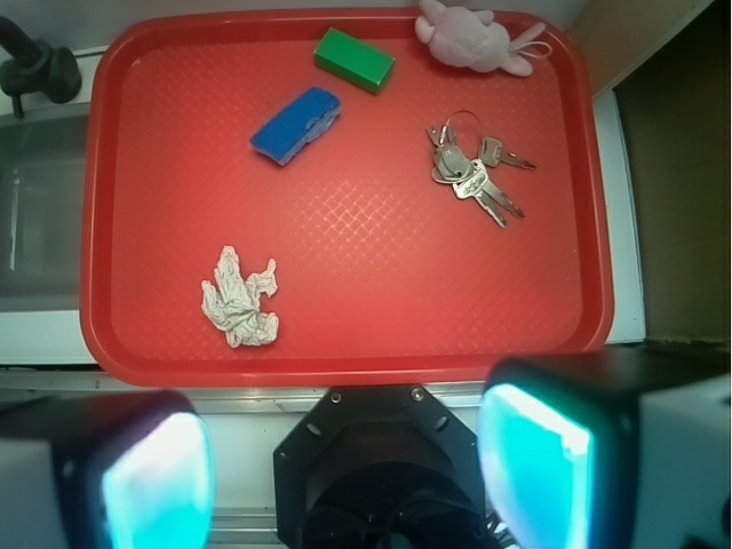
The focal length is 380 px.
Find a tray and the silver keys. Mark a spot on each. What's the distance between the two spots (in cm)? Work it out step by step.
Tray: at (344, 355), depth ≈ 29.1 cm
Silver keys: at (471, 173), depth ≈ 30.2 cm
Offset in the image plane ≈ 17.7 cm
Depth offset = 30.2 − 29.1 = 1.1 cm
Distance = √(offset in the image plane² + depth offset²) = √(17.7² + 1.1²) = 17.7 cm
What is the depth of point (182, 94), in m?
0.305
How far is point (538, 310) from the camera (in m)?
0.297
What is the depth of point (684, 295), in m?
0.266
